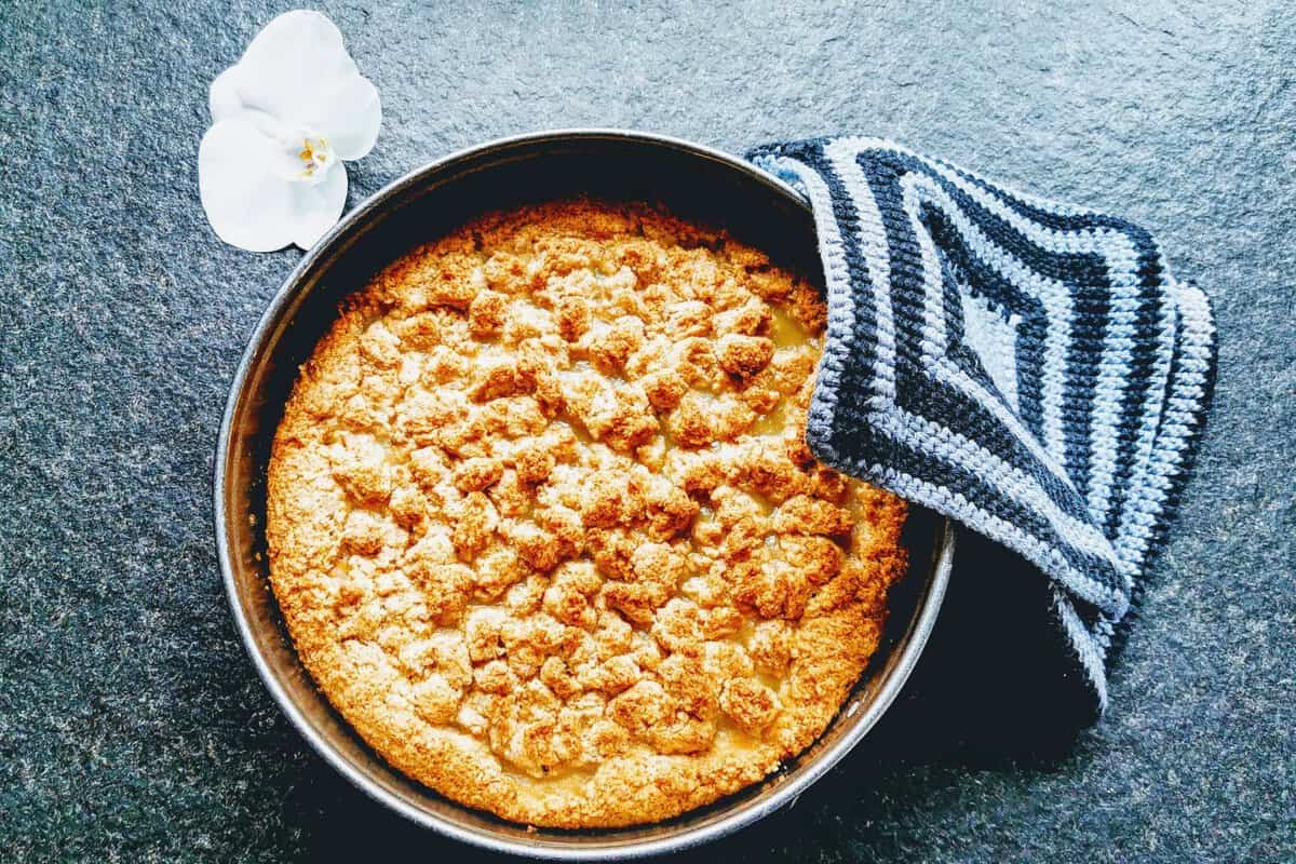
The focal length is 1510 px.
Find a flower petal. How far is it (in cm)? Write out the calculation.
Pixel: (244, 188)
Opposite edges: (219, 122), (270, 251)
Size in the image = √((270 - 219)² + (251 - 122)²) = 139 px
Real size ≈ 5.3 cm
Depth = focal length × real size / size in the image = 1510 × 5.3 / 139 = 57.6 cm
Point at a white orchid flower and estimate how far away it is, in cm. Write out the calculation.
Pixel: (284, 136)
Opposite edges: (251, 251), (320, 14)
Size in the image = √((320 - 251)² + (251 - 14)²) = 247 px
Real size ≈ 9.5 cm
Depth = focal length × real size / size in the image = 1510 × 9.5 / 247 = 58.1 cm
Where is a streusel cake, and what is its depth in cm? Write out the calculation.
Pixel: (578, 517)
Opposite edges: (422, 247), (728, 792)
Size in the image = √((728 - 422)² + (792 - 247)²) = 625 px
Real size ≈ 22.7 cm
Depth = focal length × real size / size in the image = 1510 × 22.7 / 625 = 54.8 cm
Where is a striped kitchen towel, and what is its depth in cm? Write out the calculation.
Pixel: (1004, 367)
Opposite edges: (829, 142), (1152, 557)
Size in the image = √((1152 - 829)² + (557 - 142)²) = 526 px
Real size ≈ 19.9 cm
Depth = focal length × real size / size in the image = 1510 × 19.9 / 526 = 57.1 cm
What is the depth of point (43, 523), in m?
0.61
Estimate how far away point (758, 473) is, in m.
0.55
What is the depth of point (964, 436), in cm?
53.4
